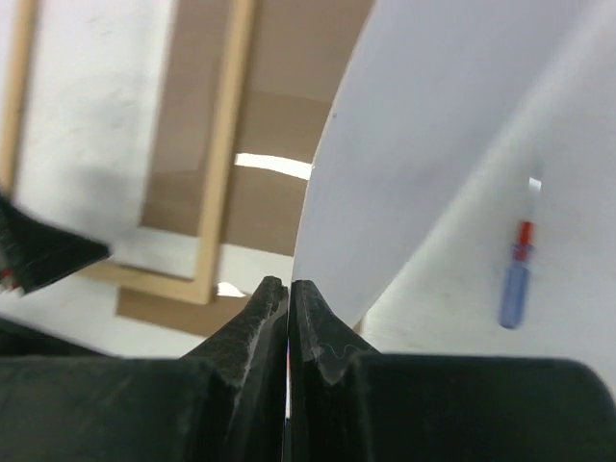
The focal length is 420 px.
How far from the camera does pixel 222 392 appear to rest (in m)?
0.037

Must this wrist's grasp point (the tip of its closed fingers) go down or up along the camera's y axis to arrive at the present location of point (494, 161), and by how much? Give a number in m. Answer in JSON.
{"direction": "up", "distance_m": 0.088}

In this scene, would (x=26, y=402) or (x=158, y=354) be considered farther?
(x=158, y=354)

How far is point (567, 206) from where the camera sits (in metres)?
0.405

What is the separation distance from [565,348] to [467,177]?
0.189 m

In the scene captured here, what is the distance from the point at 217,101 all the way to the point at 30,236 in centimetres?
24.8

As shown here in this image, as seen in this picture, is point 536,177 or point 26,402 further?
point 536,177

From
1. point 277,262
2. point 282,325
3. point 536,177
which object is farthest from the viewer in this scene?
point 277,262

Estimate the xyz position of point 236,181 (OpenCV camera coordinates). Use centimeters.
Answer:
(-8.3, -5.7, 48.2)

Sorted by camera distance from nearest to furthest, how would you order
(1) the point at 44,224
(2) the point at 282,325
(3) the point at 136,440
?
(3) the point at 136,440 → (2) the point at 282,325 → (1) the point at 44,224

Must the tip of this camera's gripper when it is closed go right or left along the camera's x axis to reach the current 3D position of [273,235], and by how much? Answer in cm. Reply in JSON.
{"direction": "left", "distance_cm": 3.1}

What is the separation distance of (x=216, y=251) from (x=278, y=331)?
406mm

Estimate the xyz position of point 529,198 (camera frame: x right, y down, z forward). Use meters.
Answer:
(0.217, -0.032, 0.413)

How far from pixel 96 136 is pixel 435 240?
43.5 centimetres

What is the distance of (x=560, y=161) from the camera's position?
407 mm

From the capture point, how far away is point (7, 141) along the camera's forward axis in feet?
1.829

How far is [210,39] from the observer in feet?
1.614

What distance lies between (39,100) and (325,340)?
623 millimetres

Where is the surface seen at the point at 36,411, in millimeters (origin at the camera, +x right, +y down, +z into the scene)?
(-20, 13, 29)

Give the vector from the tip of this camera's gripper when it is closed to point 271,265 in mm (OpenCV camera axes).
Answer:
(-33, 20, 322)

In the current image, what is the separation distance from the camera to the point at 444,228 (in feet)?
1.416

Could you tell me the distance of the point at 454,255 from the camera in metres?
0.429

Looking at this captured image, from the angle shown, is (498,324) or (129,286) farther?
(129,286)

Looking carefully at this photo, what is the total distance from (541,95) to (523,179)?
8.3cm

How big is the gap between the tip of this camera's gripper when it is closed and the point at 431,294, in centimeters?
31.8

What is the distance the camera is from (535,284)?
1.348ft

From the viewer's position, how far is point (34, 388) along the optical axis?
0.100 ft
